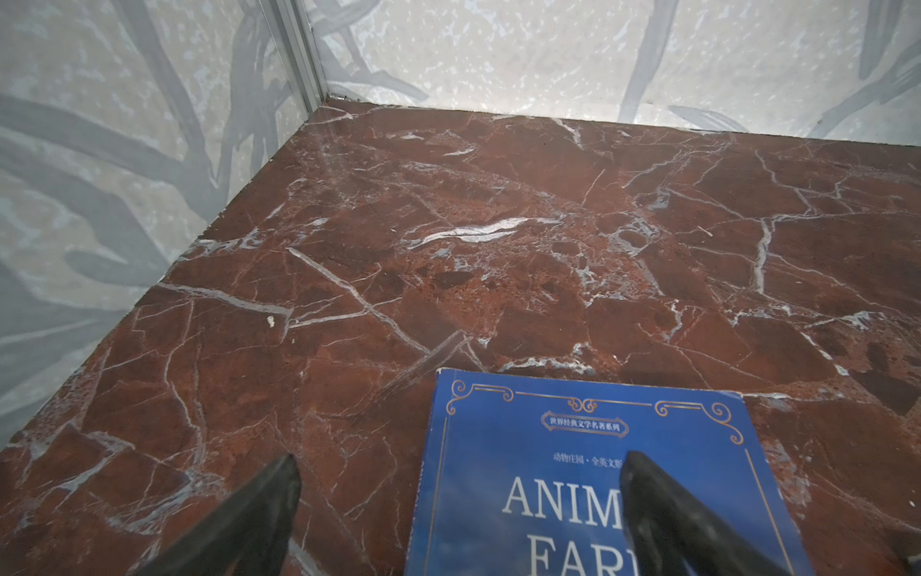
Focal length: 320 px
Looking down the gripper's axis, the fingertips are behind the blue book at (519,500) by 2.2 centimeters.
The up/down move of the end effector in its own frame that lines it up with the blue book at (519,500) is 5.1 centimeters down.
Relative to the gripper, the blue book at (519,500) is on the right.
